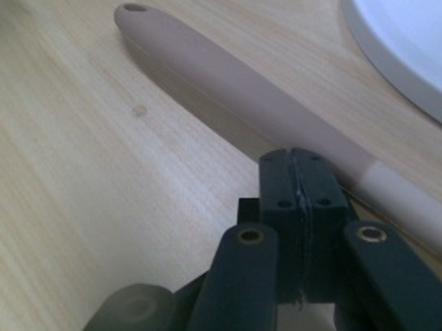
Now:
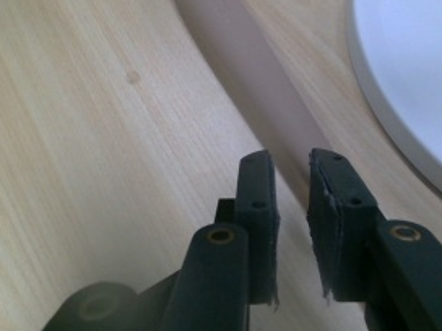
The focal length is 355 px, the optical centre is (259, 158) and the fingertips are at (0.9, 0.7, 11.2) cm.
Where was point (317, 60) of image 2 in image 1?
[328, 58]
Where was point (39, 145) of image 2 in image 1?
[47, 198]
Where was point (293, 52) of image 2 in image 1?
[301, 56]
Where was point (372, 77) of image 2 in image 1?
[394, 57]
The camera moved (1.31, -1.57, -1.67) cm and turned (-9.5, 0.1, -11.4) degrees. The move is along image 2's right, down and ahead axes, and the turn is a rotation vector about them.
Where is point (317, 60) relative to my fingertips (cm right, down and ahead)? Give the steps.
Same point in image 1: (328, 58)
Lens distortion: small
Corrected for the turn = (328, 58) rotated by (9.5, -0.1, 11.4) degrees = (357, 8)
Shift in y = 8 - 60 = -52 px
Pixels from centre = 8 - 158 = -150 px
Depth = (focal length * move down - pixels from centre * move ahead) / shift = (355 * (-1.57) - (-150) * (-1.67)) / (-52) = (-557.35 - 250.5) / (-52) = -807.85 / (-52) = 15.5 cm
Right of the camera = (x - centre x) * depth / focal length = (317 - 259) * 15.5 / 355 = 2.5 cm
Down from the camera = (y - centre y) * depth / focal length = (60 - 158) * 15.5 / 355 = -4.3 cm
From the fingertips = (right, down, depth) - fingertips = (2.5, -4.3, 15.5) - (0.9, 0.7, 11.2) = (1.6, -5.0, 4.3) cm
Between the fingers? no
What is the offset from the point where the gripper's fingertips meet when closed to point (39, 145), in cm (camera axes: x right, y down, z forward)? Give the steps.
Same point in image 1: (47, 198)
Lens distortion: small
Corrected for the turn = (47, 198) rotated by (9.5, -0.1, 11.4) degrees = (47, 96)
Shift in y = 96 - 145 = -49 px
Pixels from centre = 96 - 158 = -62 px
Depth = (focal length * move down - pixels from centre * move ahead) / shift = (355 * (-1.57) - (-62) * (-1.67)) / (-49) = (-557.35 - 103.54) / (-49) = -660.89 / (-49) = 13.5 cm
Right of the camera = (x - centre x) * depth / focal length = (39 - 259) * 13.5 / 355 = -8.4 cm
Down from the camera = (y - centre y) * depth / focal length = (145 - 158) * 13.5 / 355 = -0.5 cm
From the fingertips = (right, down, depth) - fingertips = (-8.4, -0.5, 13.5) - (0.9, 0.7, 11.2) = (-9.3, -1.2, 2.3) cm
Between the fingers? no
